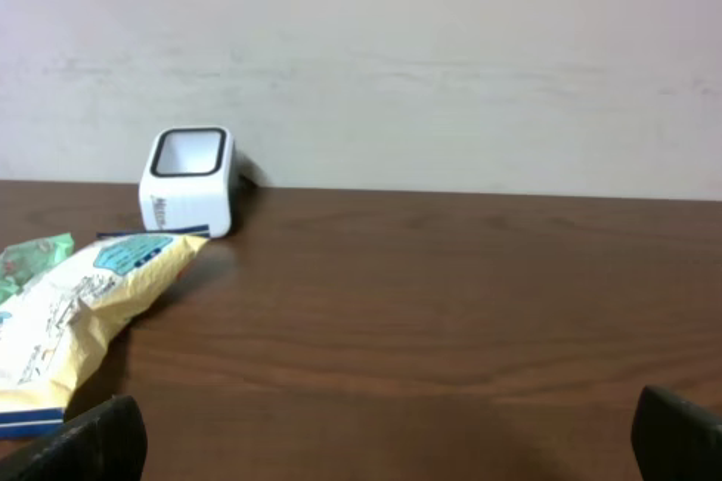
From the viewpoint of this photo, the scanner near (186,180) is 47 cm away.
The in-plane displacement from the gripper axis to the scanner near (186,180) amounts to 19 cm left and 5 cm down.
